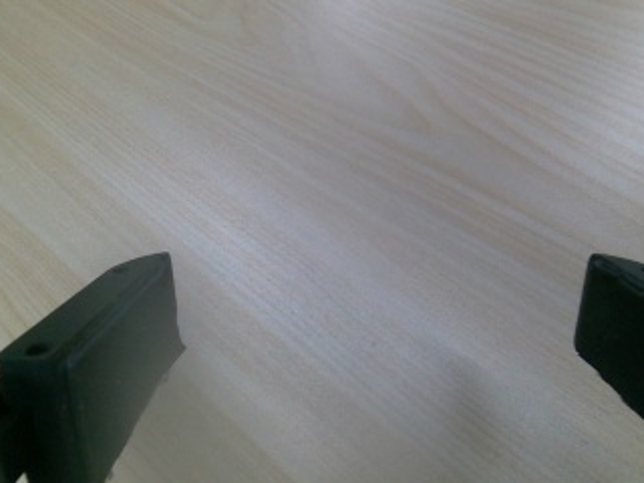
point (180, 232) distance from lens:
0.162 meters.
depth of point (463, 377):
0.135 meters.
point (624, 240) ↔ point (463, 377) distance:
0.081 meters.
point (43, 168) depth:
0.179 meters.
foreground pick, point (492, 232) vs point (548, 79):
Point (492, 232).
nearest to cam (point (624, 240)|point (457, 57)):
Point (624, 240).
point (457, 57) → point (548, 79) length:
0.042 meters.
